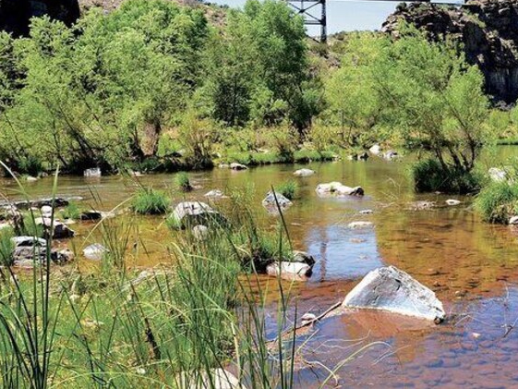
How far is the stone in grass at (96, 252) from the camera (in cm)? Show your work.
Edge pixels: (82, 251), (107, 251)
True size ≈ 38.8 cm
Apparent size = 107 - 82 = 25 px
Focal length ≈ 580 px
Distance = focal length × true size / apparent size = 580 × 38.8 / 25 = 900.2 cm
